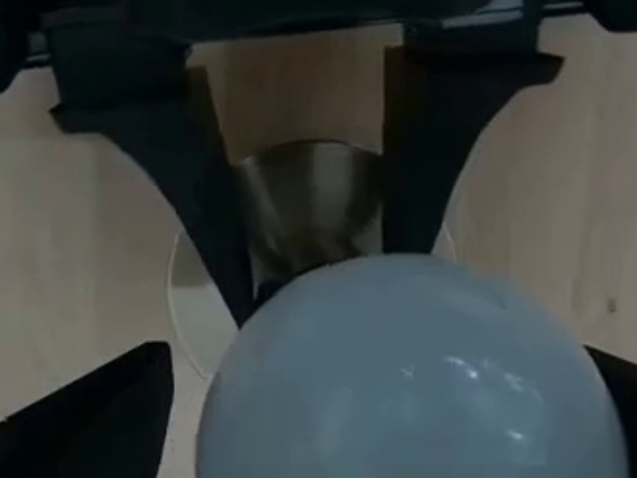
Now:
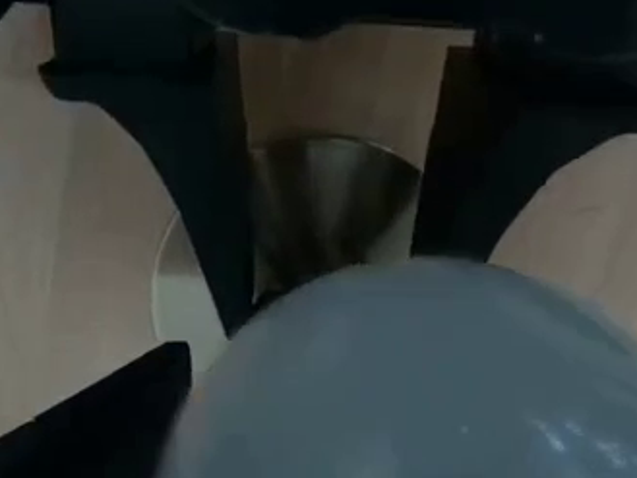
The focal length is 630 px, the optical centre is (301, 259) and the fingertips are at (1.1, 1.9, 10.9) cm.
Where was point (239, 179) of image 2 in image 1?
[227, 184]
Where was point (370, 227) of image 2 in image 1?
[356, 220]
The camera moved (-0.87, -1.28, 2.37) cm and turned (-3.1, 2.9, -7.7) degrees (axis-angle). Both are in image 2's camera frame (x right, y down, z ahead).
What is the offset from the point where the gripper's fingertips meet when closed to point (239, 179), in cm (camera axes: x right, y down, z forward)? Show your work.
Same point in image 1: (227, 184)
Lens distortion: small
Without the rotation = (227, 184) rotated by (3.1, -2.9, 7.7) degrees = (207, 137)
Shift in y = 137 - 179 = -42 px
Pixels from centre = 137 - 259 = -122 px
Depth = (focal length × move down - pixels from centre × move ahead) / shift = (630 × (-1.28) - (-122) × 2.37) / (-42) = (-806.4 - (-289.14)) / (-42) = -517.26 / (-42) = 12.3 cm
Right of the camera = (x - centre x) × depth / focal length = (239 - 301) × 12.3 / 630 = -1.2 cm
Down from the camera = (y - centre y) × depth / focal length = (179 - 259) × 12.3 / 630 = -1.6 cm
From the fingertips = (right, down, depth) - fingertips = (-1.2, -1.6, 12.3) - (1.1, 1.9, 10.9) = (-2.3, -3.5, 1.4) cm
Would closing now pinch that exact spot? no
